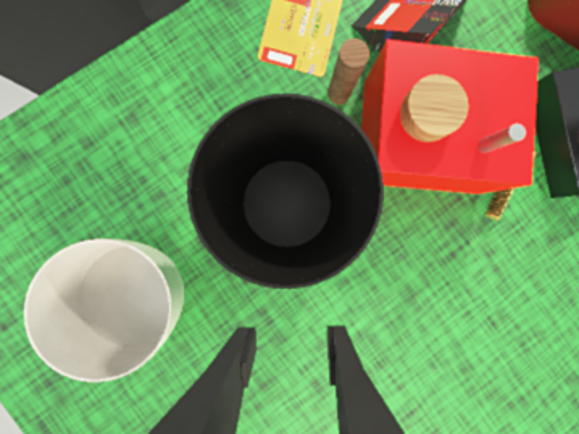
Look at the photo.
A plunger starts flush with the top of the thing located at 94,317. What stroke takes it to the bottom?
2.0 inches
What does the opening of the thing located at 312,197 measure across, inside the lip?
3.5 inches
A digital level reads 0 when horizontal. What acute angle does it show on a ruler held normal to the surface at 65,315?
8 degrees
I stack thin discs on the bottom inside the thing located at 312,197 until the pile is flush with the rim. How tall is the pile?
4.4 inches
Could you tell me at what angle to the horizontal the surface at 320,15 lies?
0 degrees
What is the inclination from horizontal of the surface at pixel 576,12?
90 degrees
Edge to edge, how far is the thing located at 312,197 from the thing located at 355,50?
1.7 inches
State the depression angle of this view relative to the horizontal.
89 degrees
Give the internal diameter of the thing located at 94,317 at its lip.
3.3 inches
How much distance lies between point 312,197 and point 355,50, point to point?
4.3 inches
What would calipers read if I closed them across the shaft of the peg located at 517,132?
0.4 inches
